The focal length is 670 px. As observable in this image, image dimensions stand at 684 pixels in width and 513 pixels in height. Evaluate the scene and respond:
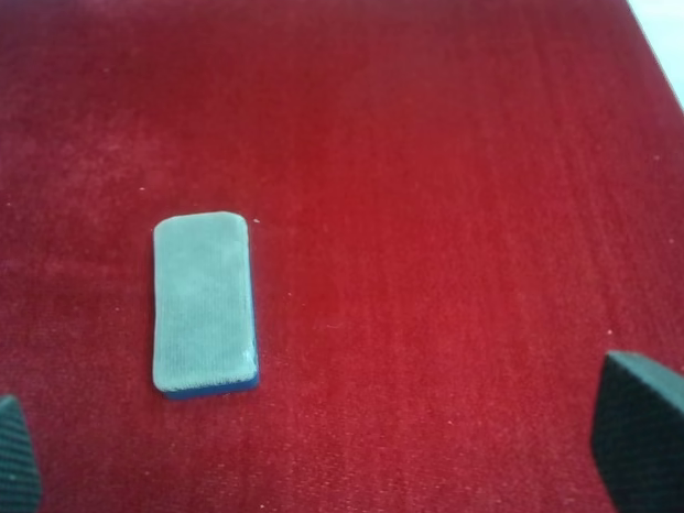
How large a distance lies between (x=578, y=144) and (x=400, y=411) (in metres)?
0.245

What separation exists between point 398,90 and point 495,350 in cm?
22.2

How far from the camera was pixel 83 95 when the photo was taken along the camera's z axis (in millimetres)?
504

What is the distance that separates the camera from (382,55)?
0.537 meters

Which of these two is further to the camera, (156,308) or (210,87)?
(210,87)

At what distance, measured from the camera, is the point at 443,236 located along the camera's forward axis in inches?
17.39

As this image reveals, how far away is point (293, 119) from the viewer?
496 millimetres

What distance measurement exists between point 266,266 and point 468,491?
0.179 metres

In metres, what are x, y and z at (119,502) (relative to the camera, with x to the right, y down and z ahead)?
(-0.113, 0.125, 0.344)

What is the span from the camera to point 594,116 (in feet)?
1.658

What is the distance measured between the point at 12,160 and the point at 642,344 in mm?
424

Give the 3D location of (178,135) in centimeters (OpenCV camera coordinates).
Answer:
(-11.5, -8.5, 48.4)

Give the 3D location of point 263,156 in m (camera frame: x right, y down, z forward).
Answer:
(-0.055, -0.070, 0.476)

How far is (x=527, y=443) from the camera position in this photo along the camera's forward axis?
1.200ft

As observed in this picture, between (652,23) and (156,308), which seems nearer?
(156,308)

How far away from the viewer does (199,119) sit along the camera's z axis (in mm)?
494

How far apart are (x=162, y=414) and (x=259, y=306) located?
83 mm

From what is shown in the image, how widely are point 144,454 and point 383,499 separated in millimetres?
128

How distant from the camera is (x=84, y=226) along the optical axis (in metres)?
0.439

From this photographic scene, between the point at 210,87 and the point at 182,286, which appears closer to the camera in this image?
the point at 182,286

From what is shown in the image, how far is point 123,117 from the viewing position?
1.616 ft
